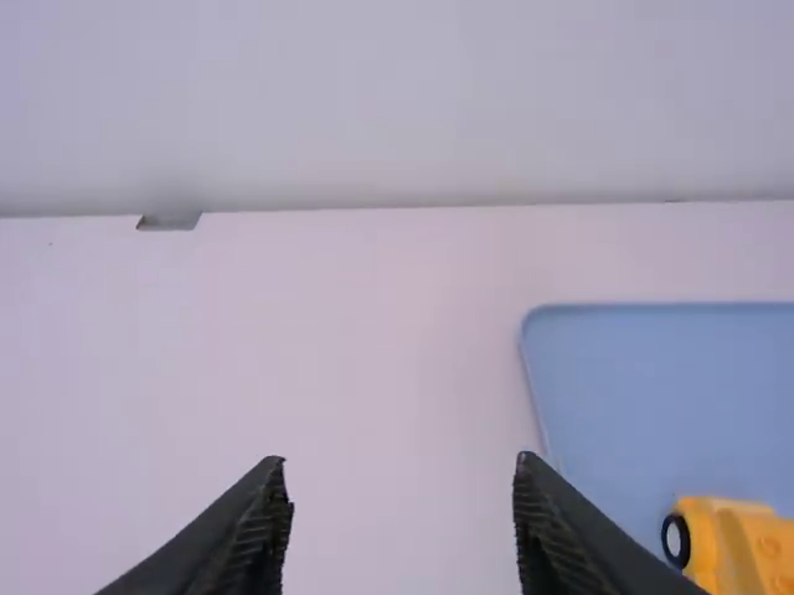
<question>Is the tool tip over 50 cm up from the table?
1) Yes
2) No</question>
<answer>2) No</answer>
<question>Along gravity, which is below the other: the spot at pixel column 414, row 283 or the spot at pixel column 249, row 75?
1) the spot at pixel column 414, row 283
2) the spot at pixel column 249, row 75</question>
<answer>1) the spot at pixel column 414, row 283</answer>
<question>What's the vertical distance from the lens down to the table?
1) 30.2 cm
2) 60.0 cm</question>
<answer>1) 30.2 cm</answer>
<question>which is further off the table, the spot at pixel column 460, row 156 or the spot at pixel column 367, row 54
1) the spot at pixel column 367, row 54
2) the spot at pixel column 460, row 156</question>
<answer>1) the spot at pixel column 367, row 54</answer>
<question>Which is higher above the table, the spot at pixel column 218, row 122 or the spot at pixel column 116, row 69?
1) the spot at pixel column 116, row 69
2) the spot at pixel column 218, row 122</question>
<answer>1) the spot at pixel column 116, row 69</answer>
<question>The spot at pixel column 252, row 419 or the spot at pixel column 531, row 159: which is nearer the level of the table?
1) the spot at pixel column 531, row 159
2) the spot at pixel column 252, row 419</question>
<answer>2) the spot at pixel column 252, row 419</answer>
